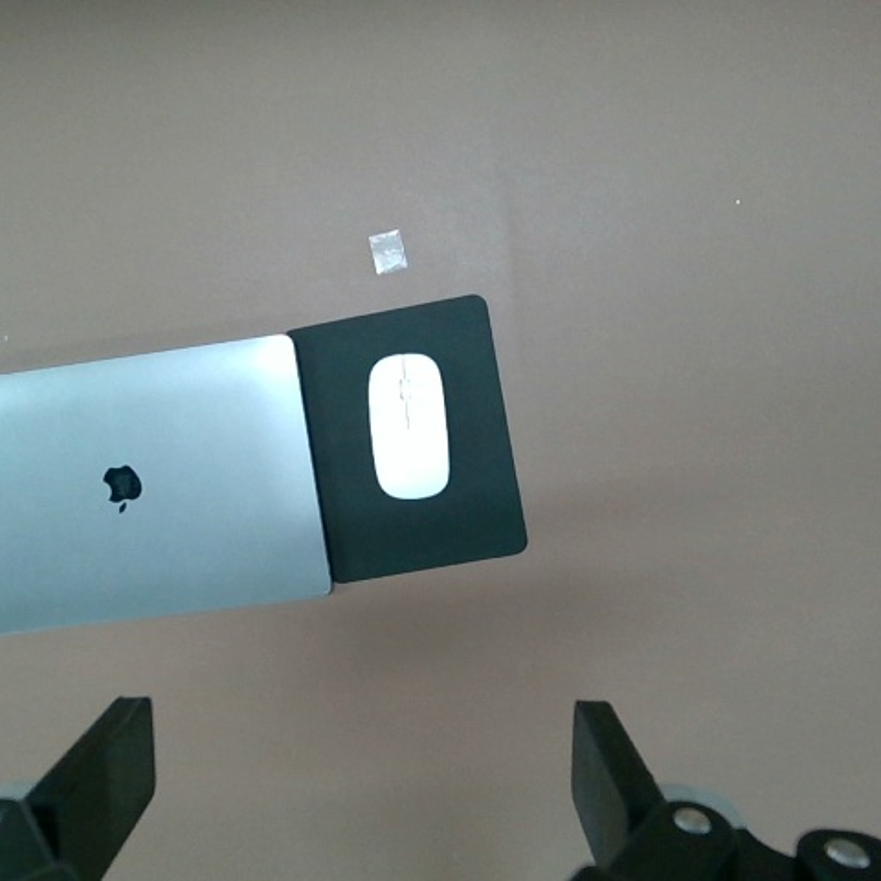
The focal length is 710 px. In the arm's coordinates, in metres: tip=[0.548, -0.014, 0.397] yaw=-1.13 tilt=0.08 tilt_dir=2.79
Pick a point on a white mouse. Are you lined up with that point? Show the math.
White mouse: pixel (412, 426)
Going straight down, the gripper lands at: (427, 452)
Offset right in the picture ≈ -0.012 m
Offset up in the picture ≈ 0.021 m
Picture right, in the arm's axes = (cos(yaw), sin(yaw)) = (cos(-1.13), sin(-1.13)) = (0.427, -0.904)
Picture up, in the arm's axes = (-sin(yaw), cos(yaw)) = (0.904, 0.427)
Move = offset right × picture right + offset up × picture up = -0.012 × (0.427, -0.904) + 0.021 × (0.904, 0.427) = (0.014, 0.020) m
Goal = tip + move = (0.548, -0.014) + (0.014, 0.020) = (0.562, 0.006) m
Length of the move = √(0.014² + 0.020²) = 0.024 m
Lined up (within 0.02 m)? 0.024 ≥ 0.02, so no
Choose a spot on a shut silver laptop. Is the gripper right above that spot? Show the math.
Shut silver laptop: pixel (131, 489)
Going straight down, the gripper lands at: (427, 452)
Offset right in the picture ≈ -0.234 m
Offset up in the picture ≈ -0.022 m
Picture right, in the arm's axes = (cos(yaw), sin(yaw)) = (cos(-1.13), sin(-1.13)) = (0.427, -0.904)
Picture up, in the arm's axes = (-sin(yaw), cos(yaw)) = (0.904, 0.427)
Move = offset right × picture right + offset up × picture up = -0.234 × (0.427, -0.904) + (-0.022) × (0.904, 0.427) = (-0.120, 0.202) m
Goal = tip + move = (0.548, -0.014) + (-0.120, 0.202) = (0.428, 0.188) m
Length of the move = √((-0.120)² + 0.202²) = 0.235 m
Lined up (within 0.02 m)? 0.235 ≥ 0.02, so no
